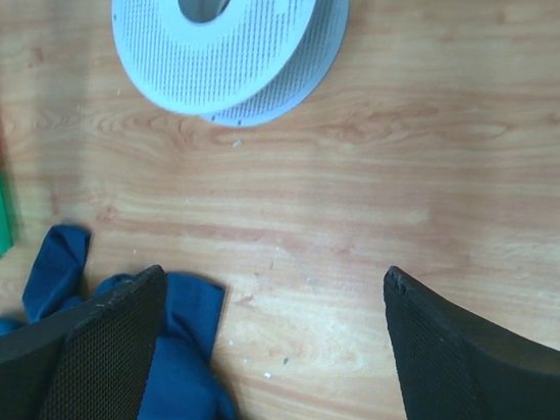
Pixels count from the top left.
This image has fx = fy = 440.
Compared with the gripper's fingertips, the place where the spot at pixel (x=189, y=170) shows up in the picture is higher.
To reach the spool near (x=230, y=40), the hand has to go left.
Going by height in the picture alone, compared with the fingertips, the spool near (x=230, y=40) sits higher.
